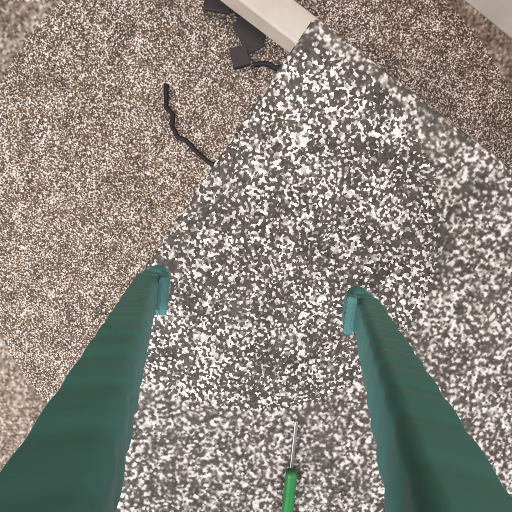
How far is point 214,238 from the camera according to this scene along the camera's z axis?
387mm

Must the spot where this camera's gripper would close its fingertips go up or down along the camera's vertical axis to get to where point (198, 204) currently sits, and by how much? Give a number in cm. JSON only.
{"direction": "up", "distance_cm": 11.9}

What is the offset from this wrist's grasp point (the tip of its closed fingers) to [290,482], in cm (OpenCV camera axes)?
(5.1, 29.5, 10.0)

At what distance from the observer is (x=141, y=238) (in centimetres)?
117.3

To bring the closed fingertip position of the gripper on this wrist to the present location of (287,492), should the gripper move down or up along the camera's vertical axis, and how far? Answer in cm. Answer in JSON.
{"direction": "down", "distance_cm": 31.2}

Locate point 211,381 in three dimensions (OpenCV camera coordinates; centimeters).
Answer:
(-6.8, 19.1, 40.5)

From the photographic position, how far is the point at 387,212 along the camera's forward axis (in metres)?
0.385

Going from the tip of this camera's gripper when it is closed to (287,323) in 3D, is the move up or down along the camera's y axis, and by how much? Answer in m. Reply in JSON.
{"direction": "down", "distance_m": 0.056}

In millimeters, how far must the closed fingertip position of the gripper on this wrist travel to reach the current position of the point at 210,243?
127

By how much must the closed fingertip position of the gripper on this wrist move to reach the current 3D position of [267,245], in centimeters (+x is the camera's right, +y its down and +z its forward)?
(1.6, -6.0, 8.9)

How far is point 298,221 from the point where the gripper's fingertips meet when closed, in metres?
0.142

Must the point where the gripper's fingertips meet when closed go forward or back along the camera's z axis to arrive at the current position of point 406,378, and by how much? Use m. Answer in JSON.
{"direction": "back", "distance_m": 0.188}

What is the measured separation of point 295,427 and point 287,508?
12.2 cm

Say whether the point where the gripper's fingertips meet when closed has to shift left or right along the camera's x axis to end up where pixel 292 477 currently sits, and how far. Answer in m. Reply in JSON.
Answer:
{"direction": "right", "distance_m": 0.054}

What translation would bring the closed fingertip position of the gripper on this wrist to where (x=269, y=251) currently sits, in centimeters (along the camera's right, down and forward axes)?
(1.9, -5.2, 8.9)

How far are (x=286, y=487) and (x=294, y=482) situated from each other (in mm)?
16

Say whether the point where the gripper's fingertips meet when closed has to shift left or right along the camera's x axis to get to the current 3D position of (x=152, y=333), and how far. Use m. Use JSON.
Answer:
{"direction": "left", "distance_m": 0.155}

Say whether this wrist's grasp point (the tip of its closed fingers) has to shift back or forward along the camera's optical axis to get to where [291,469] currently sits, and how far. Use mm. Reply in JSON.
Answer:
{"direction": "forward", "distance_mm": 108}

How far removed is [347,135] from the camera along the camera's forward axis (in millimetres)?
376
